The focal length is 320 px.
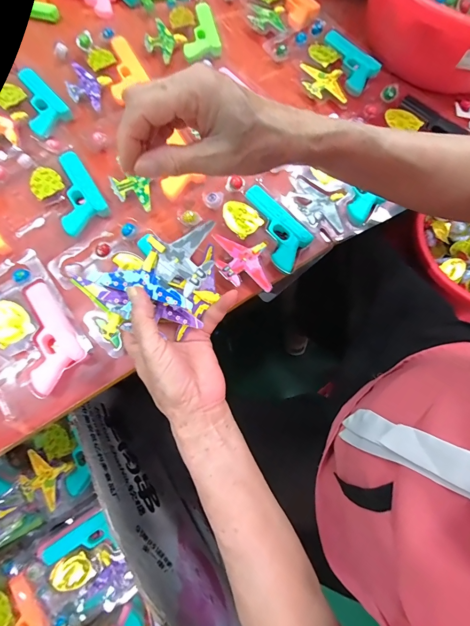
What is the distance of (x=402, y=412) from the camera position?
1.064 ft

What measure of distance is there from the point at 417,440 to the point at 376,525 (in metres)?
0.129

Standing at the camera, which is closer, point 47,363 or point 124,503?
point 47,363

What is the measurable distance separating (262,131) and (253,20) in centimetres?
46.3

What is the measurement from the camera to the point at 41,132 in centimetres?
43.7

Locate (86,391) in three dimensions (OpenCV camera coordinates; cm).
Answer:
(-16.4, 8.7, 35.2)

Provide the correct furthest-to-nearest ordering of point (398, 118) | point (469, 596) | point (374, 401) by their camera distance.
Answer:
point (398, 118), point (374, 401), point (469, 596)

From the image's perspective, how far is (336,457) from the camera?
1.308ft

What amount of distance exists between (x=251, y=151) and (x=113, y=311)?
0.589 feet

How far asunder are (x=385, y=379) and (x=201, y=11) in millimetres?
646

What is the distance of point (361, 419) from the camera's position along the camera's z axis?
14.23 inches

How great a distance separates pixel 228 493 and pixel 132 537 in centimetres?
26.8

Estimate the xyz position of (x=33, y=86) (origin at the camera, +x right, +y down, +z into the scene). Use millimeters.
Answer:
(-293, -331, 462)

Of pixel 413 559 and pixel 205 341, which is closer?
pixel 413 559

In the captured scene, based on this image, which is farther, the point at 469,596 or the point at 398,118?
the point at 398,118

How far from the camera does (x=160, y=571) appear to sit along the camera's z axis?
443 mm

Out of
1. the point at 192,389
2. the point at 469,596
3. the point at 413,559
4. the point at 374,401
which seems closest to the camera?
the point at 469,596

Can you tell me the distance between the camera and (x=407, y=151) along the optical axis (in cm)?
26.8

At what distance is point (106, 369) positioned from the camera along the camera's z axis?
14.24 inches

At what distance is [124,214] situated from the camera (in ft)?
1.348

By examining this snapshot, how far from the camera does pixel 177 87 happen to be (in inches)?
8.04

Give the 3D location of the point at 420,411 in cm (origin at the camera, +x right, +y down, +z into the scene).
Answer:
(17.6, 9.4, 30.2)

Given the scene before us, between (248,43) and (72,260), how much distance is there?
462 millimetres
